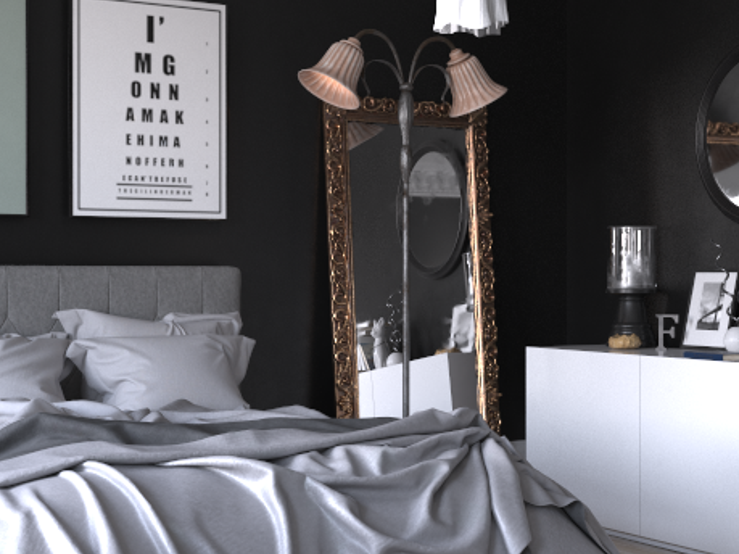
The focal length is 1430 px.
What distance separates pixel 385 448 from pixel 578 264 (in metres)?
3.63

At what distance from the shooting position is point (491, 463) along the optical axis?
4705 millimetres

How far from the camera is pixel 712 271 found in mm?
7018

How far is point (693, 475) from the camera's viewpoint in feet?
20.4

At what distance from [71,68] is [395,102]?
5.64 feet

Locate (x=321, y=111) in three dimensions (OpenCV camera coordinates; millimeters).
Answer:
(-245, -849, 7385)

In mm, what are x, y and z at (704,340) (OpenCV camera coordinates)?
(1656, 315, 6959)

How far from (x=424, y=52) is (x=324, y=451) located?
3.47m

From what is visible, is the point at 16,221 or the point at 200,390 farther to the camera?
the point at 16,221

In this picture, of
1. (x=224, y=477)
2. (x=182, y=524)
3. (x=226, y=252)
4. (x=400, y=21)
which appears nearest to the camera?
(x=182, y=524)

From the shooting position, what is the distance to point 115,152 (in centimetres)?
682

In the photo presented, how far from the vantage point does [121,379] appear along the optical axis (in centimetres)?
616

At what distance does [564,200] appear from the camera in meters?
8.13

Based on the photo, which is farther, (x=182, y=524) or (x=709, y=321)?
(x=709, y=321)

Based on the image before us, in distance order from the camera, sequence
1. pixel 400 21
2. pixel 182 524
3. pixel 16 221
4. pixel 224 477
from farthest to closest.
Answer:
1. pixel 400 21
2. pixel 16 221
3. pixel 224 477
4. pixel 182 524

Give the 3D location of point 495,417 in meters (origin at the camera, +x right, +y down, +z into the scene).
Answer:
(0.68, 0.76, 7.69)

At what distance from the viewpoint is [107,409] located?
550 cm

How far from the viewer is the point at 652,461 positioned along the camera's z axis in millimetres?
6465

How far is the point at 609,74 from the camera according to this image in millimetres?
7791

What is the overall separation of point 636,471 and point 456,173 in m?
2.01

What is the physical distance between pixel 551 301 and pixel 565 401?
114cm

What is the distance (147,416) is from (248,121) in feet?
7.40

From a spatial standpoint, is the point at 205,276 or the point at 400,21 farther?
the point at 400,21
